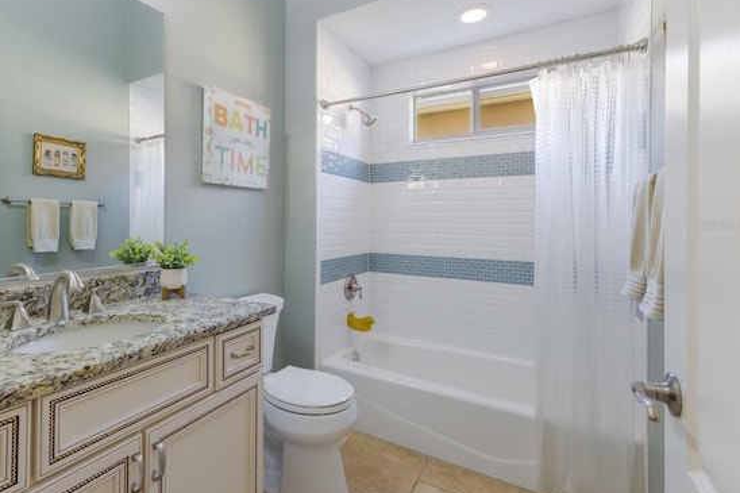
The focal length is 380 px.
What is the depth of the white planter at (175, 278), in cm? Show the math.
Edge pixels: (159, 278), (187, 278)
True size ≈ 10.9 cm
Size in pixels = 187 - 159 = 28 px
Distance = focal length * true size / size in pixels = 380 * 10.9 / 28 = 147.9 cm
